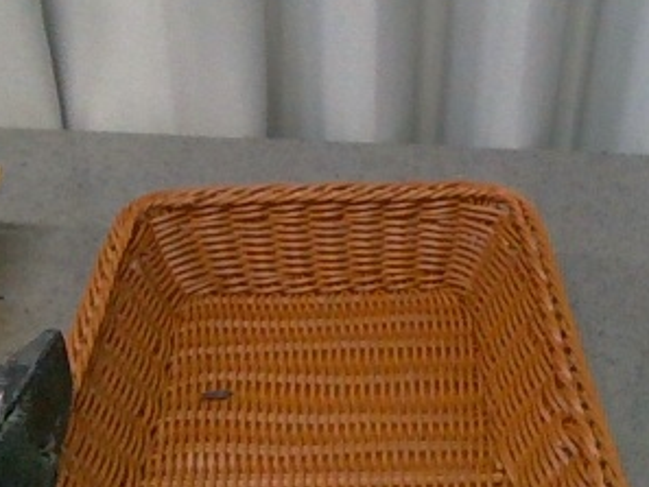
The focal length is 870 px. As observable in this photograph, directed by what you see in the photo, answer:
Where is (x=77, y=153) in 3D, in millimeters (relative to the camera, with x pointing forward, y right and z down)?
(698, -198, -73)

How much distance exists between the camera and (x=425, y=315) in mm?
511

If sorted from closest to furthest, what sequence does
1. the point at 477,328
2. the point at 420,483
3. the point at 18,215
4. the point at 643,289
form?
the point at 420,483 → the point at 477,328 → the point at 643,289 → the point at 18,215

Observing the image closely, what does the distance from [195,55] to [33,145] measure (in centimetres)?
15.8

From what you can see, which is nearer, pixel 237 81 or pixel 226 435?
pixel 226 435

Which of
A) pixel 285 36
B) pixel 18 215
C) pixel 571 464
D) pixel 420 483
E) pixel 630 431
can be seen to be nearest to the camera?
pixel 571 464

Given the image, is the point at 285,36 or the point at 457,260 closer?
the point at 457,260

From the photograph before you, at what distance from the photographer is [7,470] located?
0.281 feet

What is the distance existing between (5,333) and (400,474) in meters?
0.252

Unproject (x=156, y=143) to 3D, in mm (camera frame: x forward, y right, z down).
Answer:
(711, -138, -83)

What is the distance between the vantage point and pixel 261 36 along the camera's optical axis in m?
0.668

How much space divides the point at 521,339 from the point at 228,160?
0.320m

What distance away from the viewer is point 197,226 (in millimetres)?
519

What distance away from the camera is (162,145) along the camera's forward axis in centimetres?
70.8

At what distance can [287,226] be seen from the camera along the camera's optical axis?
0.520 meters

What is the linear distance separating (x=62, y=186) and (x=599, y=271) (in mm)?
392

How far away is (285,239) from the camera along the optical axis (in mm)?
522

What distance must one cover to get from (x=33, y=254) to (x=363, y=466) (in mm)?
284

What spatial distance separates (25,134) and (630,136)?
1.643ft

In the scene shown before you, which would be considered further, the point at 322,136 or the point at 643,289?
the point at 322,136

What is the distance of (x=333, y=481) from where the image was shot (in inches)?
16.41

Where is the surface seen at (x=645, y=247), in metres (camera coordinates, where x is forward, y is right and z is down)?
(0.587, 0.217, 0.002)

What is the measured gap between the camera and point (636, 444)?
0.447 metres
